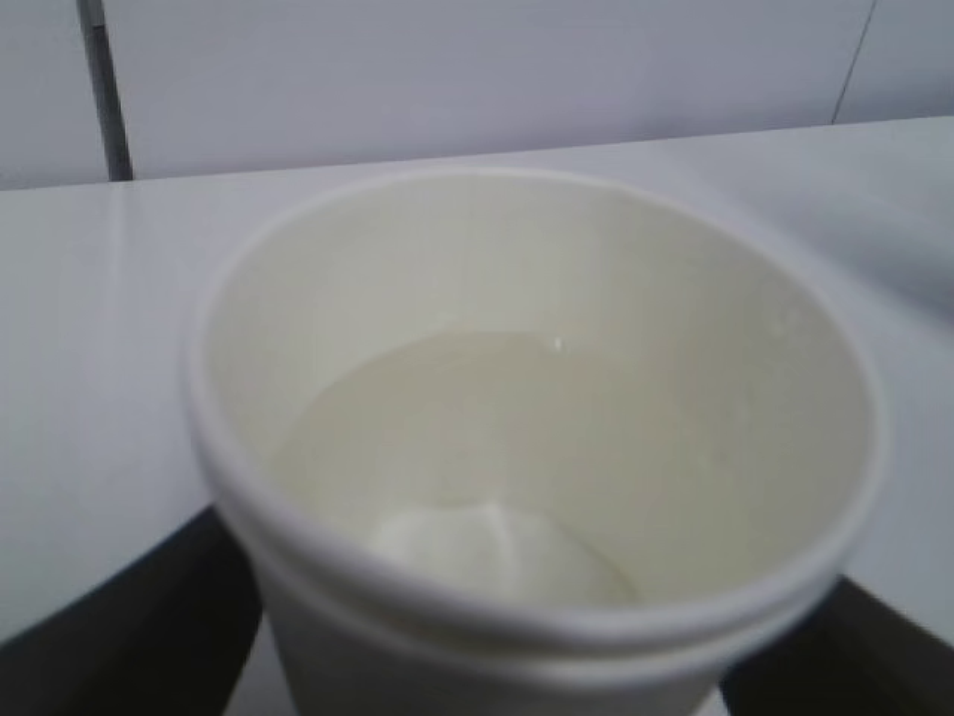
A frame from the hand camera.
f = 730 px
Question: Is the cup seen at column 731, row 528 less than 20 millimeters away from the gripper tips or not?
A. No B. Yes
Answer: A

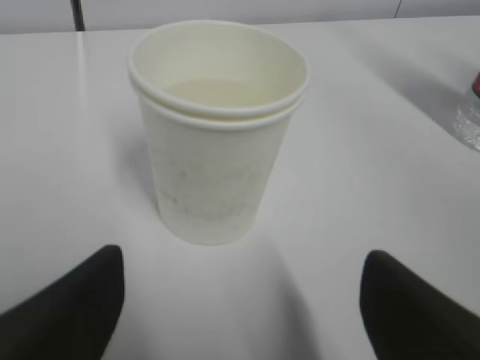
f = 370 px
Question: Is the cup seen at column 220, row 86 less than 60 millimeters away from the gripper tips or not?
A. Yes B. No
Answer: B

